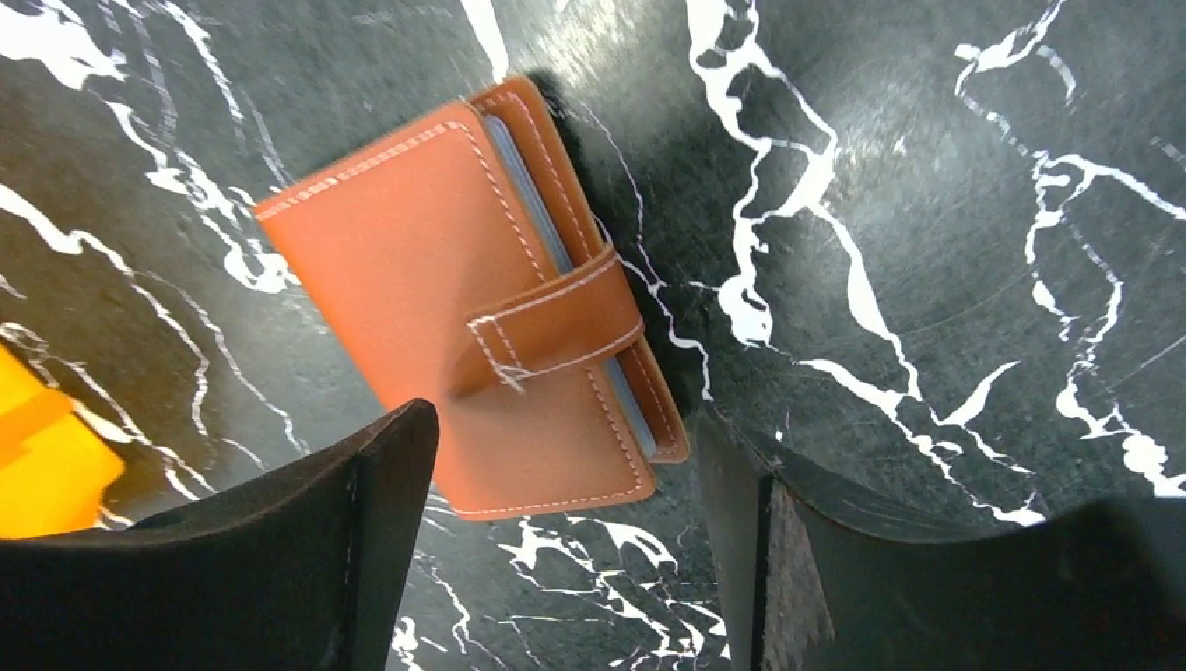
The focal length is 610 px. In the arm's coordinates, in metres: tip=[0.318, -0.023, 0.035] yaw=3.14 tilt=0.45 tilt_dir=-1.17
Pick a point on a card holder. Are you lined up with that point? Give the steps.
Card holder: pixel (487, 322)
Spot straight below the gripper: (562, 413)
Offset right in the picture ≈ -0.017 m
Offset up in the picture ≈ 0.024 m
Picture right, in the arm's axes = (cos(yaw), sin(yaw)) = (cos(3.14), sin(3.14)) = (-1.000, 0.002)
Picture up, in the arm's axes = (-sin(yaw), cos(yaw)) = (-0.002, -1.000)
Move = offset right × picture right + offset up × picture up = -0.017 × (-1.000, 0.002) + 0.024 × (-0.002, -1.000) = (0.017, -0.024) m
Target = tip + move = (0.318, -0.023) + (0.017, -0.024) = (0.335, -0.047) m
Distance to move = √(0.017² + (-0.024)²) = 0.029 m
Lined up (within 0.02 m)? 0.029 ≥ 0.02, so no
